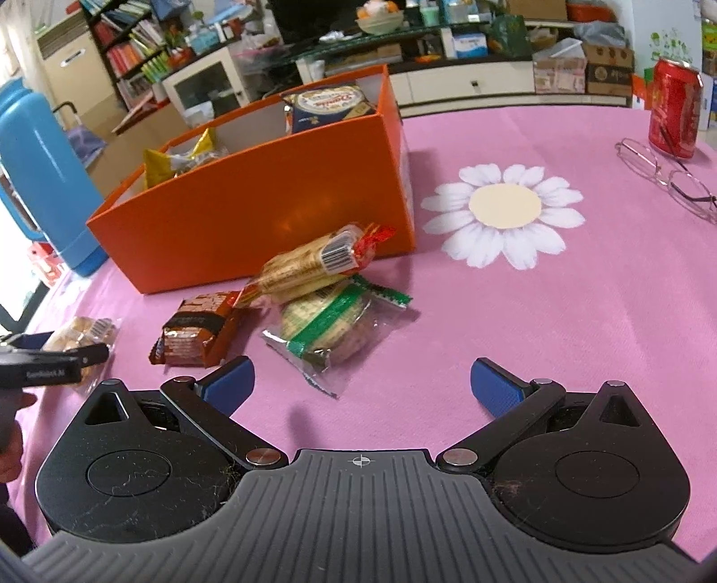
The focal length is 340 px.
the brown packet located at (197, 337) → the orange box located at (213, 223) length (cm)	8.1
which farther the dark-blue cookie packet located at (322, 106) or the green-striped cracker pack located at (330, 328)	dark-blue cookie packet
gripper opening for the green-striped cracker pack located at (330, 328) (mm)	68
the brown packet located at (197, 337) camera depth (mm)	191
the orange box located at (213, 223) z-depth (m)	0.219
